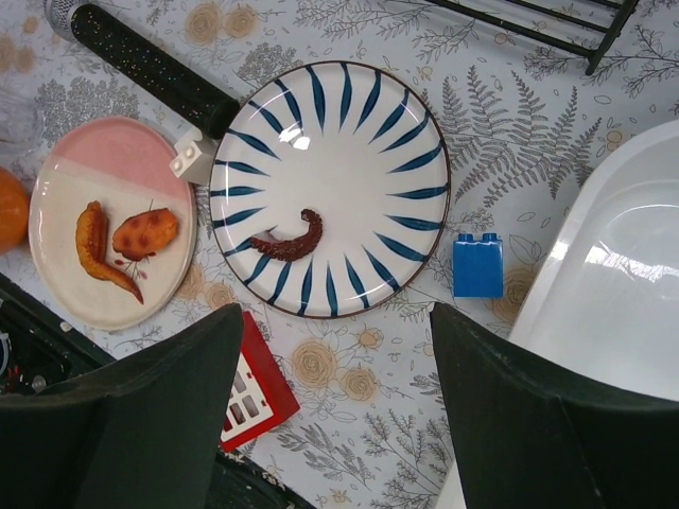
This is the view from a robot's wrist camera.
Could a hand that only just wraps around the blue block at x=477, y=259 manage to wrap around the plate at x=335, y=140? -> no
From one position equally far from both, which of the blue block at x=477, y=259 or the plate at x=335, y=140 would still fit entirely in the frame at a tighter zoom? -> the blue block
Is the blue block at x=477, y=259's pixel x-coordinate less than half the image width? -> no
